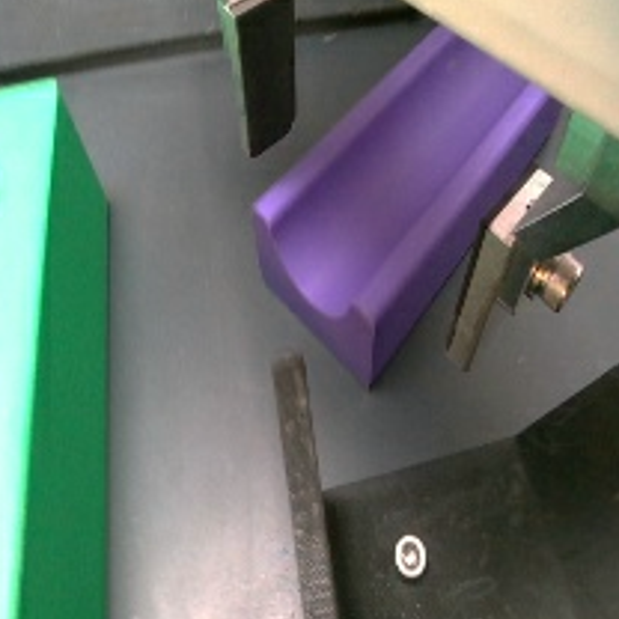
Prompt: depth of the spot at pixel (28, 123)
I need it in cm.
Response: approximately 17.6 centimeters

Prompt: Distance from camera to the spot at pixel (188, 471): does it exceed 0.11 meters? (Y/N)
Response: Y

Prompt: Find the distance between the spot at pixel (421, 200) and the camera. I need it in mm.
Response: approximately 190 millimeters

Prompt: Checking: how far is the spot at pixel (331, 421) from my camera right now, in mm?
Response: approximately 171 millimeters

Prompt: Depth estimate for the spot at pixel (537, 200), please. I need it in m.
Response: approximately 0.105 meters

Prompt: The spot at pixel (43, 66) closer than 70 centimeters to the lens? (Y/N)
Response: Y

